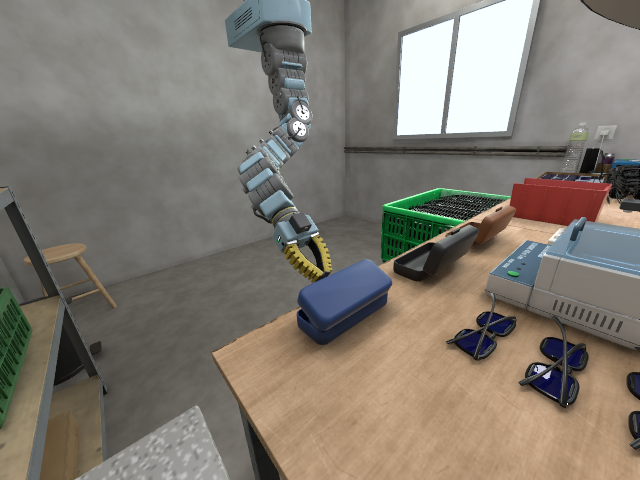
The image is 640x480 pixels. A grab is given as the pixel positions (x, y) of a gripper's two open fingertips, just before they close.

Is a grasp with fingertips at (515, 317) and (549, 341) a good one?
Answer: No

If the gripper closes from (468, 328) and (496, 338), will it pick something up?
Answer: Yes

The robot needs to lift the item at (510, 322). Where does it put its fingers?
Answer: [[477, 325], [497, 339]]

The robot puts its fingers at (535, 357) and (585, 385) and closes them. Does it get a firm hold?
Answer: Yes

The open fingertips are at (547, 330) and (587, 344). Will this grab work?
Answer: No

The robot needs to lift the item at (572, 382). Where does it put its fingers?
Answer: [[545, 358], [575, 372]]

